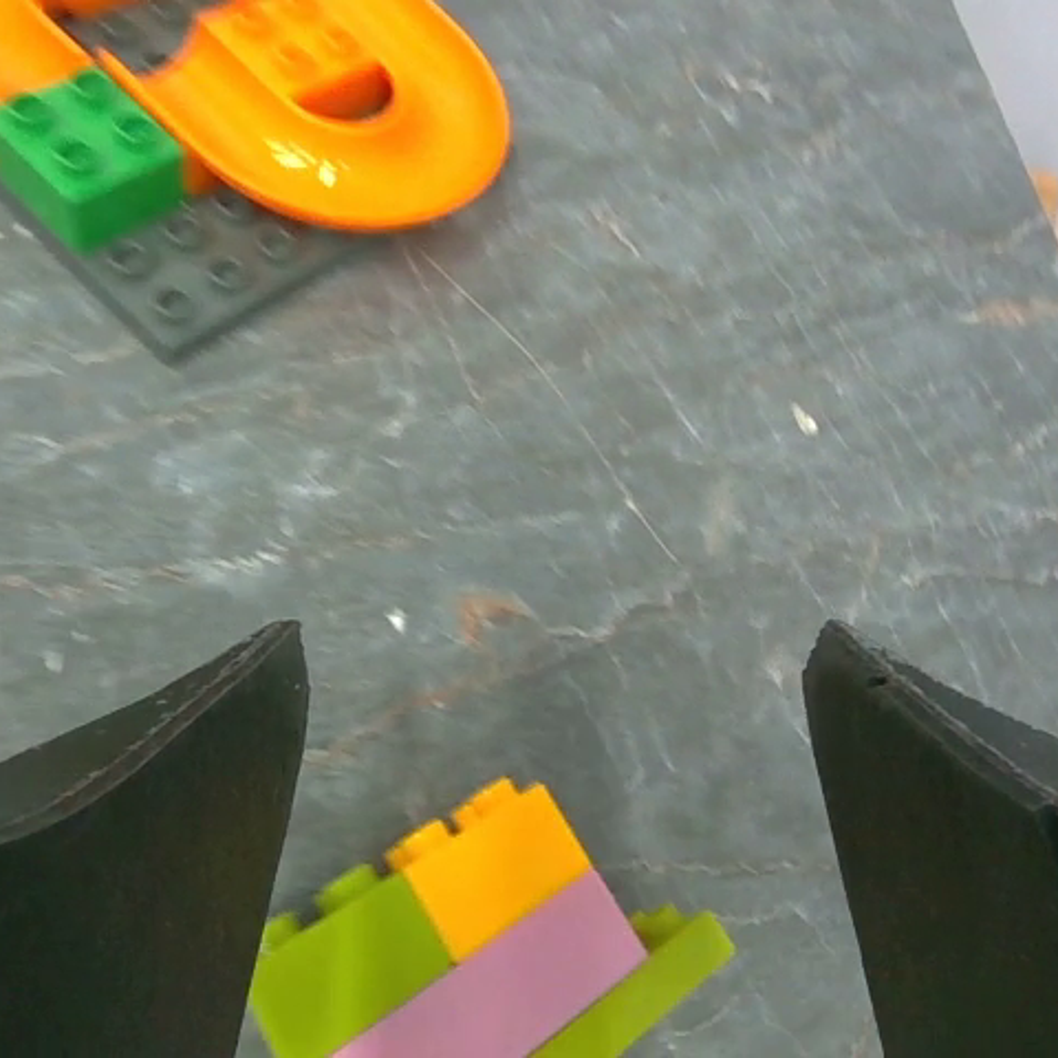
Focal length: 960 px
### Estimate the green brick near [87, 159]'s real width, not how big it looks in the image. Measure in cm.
approximately 4 cm

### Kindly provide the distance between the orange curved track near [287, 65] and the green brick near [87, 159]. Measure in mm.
approximately 59 mm

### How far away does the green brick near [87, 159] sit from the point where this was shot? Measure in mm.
approximately 215 mm

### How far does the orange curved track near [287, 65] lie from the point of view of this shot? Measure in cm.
approximately 24 cm

